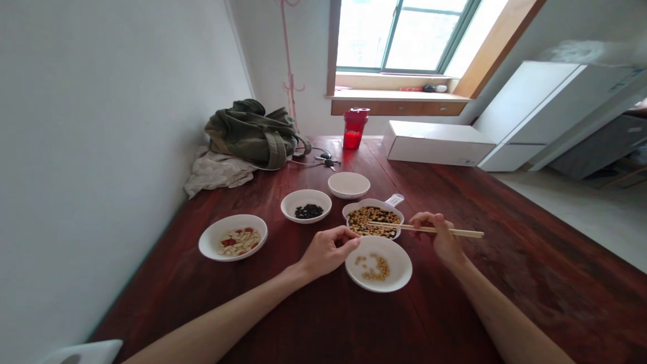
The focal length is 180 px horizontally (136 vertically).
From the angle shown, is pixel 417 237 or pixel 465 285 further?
pixel 417 237

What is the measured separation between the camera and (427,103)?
6.198 feet

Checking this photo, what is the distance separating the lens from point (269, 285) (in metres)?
0.274

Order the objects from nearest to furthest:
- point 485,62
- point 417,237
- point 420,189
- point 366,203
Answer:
point 417,237
point 366,203
point 420,189
point 485,62

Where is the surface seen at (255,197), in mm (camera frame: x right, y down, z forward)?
(-193, 59, 512)

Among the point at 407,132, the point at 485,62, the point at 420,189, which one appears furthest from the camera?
the point at 485,62

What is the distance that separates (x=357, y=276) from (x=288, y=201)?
25.3 cm

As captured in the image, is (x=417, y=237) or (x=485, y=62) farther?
(x=485, y=62)

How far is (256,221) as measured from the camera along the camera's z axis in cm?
41.1

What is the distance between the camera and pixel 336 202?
1.705 feet

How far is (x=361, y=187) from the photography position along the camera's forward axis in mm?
483

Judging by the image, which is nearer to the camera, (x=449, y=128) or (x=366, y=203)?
(x=366, y=203)

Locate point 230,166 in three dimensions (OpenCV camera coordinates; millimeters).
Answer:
(-274, -59, 538)

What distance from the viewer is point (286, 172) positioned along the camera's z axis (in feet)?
2.025

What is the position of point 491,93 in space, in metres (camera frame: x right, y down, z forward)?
(1.671, -1.157, 1.719)

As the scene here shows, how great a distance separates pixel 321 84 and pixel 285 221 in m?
1.675

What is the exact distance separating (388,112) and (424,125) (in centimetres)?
142.9

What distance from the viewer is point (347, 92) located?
5.740 feet

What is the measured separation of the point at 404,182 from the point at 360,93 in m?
1.658

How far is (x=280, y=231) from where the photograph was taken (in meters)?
0.426

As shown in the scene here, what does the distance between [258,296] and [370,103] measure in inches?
81.60

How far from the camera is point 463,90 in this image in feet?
6.259

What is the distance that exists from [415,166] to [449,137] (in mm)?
174
